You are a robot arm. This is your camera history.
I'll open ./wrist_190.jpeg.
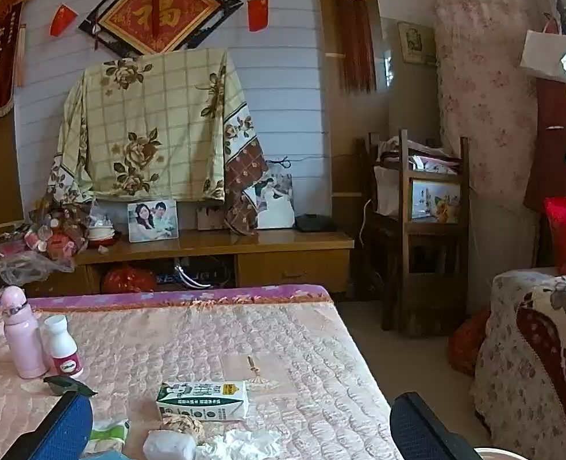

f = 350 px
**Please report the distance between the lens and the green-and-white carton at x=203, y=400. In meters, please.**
about 0.41 meters

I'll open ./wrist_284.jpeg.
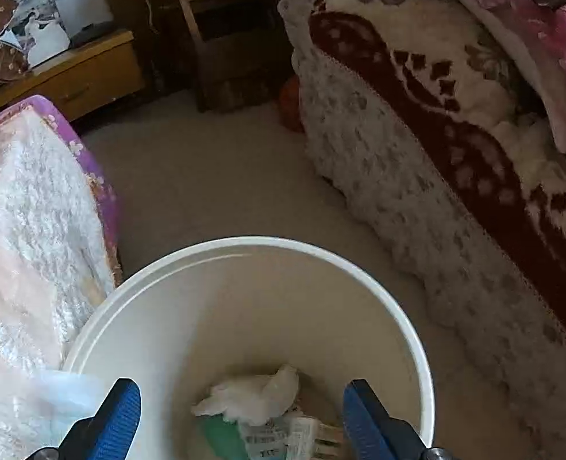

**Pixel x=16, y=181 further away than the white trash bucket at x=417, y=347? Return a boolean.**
true

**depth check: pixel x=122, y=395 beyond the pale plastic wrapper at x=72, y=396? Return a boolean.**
false

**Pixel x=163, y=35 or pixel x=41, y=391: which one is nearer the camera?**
pixel x=41, y=391

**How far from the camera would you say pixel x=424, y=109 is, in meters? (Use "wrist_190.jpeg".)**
about 1.92 meters

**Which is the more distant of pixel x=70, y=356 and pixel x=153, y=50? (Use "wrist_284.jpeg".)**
pixel x=153, y=50

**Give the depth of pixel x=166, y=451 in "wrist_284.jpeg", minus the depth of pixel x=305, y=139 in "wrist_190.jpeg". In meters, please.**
-1.55 meters

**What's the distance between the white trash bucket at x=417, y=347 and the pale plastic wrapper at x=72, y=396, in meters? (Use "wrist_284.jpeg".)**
about 0.25 meters

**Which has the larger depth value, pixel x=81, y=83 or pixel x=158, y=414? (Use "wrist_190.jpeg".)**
pixel x=81, y=83

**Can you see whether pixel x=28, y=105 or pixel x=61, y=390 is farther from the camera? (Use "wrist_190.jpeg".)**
pixel x=28, y=105

